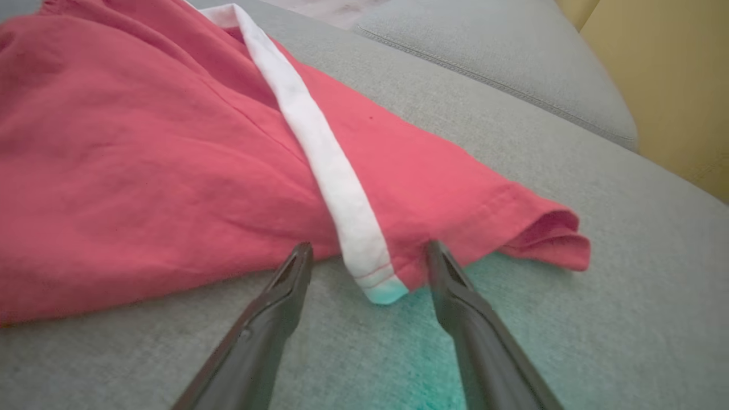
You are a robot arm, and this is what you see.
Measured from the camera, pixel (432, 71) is 27.3 cm away.
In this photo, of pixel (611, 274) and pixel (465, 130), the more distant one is pixel (465, 130).
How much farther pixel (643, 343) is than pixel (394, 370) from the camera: 2.7 cm.
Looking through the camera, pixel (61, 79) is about 10.6 cm away.
